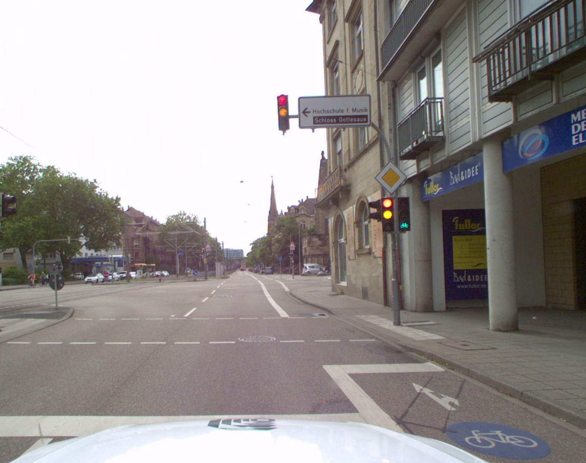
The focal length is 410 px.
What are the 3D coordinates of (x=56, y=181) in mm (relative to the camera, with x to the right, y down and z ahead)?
(-38559, -8035, 62920)

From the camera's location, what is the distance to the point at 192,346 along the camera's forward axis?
7472mm

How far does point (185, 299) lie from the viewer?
63.9 feet

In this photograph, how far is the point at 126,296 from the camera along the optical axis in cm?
2122

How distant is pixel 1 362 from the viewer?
5769mm

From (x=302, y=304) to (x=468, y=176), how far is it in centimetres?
892

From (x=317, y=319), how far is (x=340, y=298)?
242 inches

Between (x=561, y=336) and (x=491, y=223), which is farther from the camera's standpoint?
(x=491, y=223)

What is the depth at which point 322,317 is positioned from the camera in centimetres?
1209

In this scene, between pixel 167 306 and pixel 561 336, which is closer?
pixel 561 336

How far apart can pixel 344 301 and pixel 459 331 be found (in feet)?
24.7

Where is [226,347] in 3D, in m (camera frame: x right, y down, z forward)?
(-1.27, 2.15, 7.48)

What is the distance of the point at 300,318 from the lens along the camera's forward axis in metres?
11.7

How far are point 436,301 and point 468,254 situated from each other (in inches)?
65.7

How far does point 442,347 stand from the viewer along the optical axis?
7.23 metres

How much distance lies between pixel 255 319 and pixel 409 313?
14.5 ft

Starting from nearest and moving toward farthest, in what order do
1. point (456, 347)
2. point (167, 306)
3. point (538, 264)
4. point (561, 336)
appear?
point (456, 347) → point (561, 336) → point (538, 264) → point (167, 306)

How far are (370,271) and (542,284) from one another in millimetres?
5113

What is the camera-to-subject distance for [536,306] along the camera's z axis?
12932 mm

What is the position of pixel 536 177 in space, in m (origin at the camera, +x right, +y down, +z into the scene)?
(6.96, -1.49, 13.42)

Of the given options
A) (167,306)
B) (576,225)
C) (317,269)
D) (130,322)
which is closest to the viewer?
(130,322)

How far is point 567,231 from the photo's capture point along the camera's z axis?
40.9ft

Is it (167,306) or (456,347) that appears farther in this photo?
(167,306)
